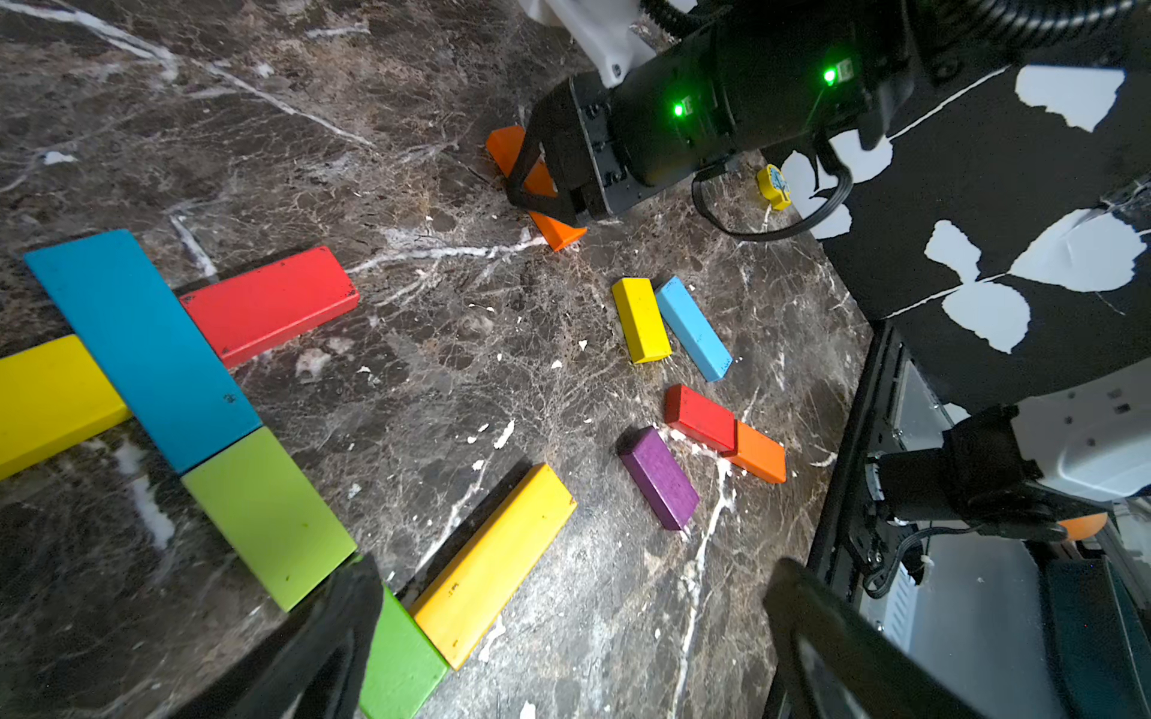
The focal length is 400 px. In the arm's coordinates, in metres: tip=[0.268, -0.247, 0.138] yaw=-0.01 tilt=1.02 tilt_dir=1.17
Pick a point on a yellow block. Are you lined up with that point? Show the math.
Yellow block: pixel (457, 610)
Spot straight below the gripper: (429, 565)
Offset right in the picture ~ 0.011 m
Offset up in the picture ~ -0.017 m
Picture right, in the arm's axes = (cos(yaw), sin(yaw)) = (cos(-0.01), sin(-0.01)) = (1.000, -0.010)
Picture up, in the arm's axes = (-sin(yaw), cos(yaw)) = (0.010, 1.000)
Move = offset right * picture right + offset up * picture up = 0.011 * (1.000, -0.010) + (-0.017) * (0.010, 1.000) = (0.011, -0.017) m
Target = tip + move = (0.268, -0.247) + (0.011, -0.017) = (0.279, -0.264) m
Distance to move = sqrt(0.011**2 + (-0.017)**2) = 0.02025 m
Lined up (within 0.02 m)? 0.02025 >= 0.02, so no
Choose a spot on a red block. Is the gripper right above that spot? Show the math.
Red block: pixel (261, 308)
Spot straight below the gripper: (429, 565)
Offset right in the picture ~ -0.089 m
Offset up in the picture ~ 0.094 m
Picture right, in the arm's axes = (cos(yaw), sin(yaw)) = (cos(-0.01), sin(-0.01)) = (1.000, -0.010)
Picture up, in the arm's axes = (-sin(yaw), cos(yaw)) = (0.010, 1.000)
Move = offset right * picture right + offset up * picture up = -0.089 * (1.000, -0.010) + 0.094 * (0.010, 1.000) = (-0.088, 0.095) m
Target = tip + move = (0.268, -0.247) + (-0.088, 0.095) = (0.180, -0.152) m
Distance to move = sqrt((-0.088)**2 + 0.095**2) = 0.129 m
Lined up (within 0.02 m)? 0.129 >= 0.02, so no
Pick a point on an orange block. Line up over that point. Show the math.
Orange block: pixel (505, 141)
Spot straight below the gripper: (429, 565)
Offset right in the picture ~ 0.012 m
Offset up in the picture ~ 0.252 m
Picture right, in the arm's axes = (cos(yaw), sin(yaw)) = (cos(-0.01), sin(-0.01)) = (1.000, -0.010)
Picture up, in the arm's axes = (-sin(yaw), cos(yaw)) = (0.010, 1.000)
Move = offset right * picture right + offset up * picture up = 0.012 * (1.000, -0.010) + 0.252 * (0.010, 1.000) = (0.015, 0.252) m
Target = tip + move = (0.268, -0.247) + (0.015, 0.252) = (0.283, 0.005) m
Distance to move = sqrt(0.015**2 + 0.252**2) = 0.252 m
Lined up before the move (within 0.02 m)? 0.252 >= 0.02, so no
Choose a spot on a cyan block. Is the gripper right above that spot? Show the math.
Cyan block: pixel (681, 313)
Spot straight below the gripper: (429, 565)
Offset right in the picture ~ 0.177 m
Offset up in the picture ~ 0.172 m
Picture right, in the arm's axes = (cos(yaw), sin(yaw)) = (cos(-0.01), sin(-0.01)) = (1.000, -0.010)
Picture up, in the arm's axes = (-sin(yaw), cos(yaw)) = (0.010, 1.000)
Move = offset right * picture right + offset up * picture up = 0.177 * (1.000, -0.010) + 0.172 * (0.010, 1.000) = (0.179, 0.170) m
Target = tip + move = (0.268, -0.247) + (0.179, 0.170) = (0.447, -0.077) m
Distance to move = sqrt(0.179**2 + 0.170**2) = 0.247 m
Lined up (within 0.02 m)? 0.247 >= 0.02, so no
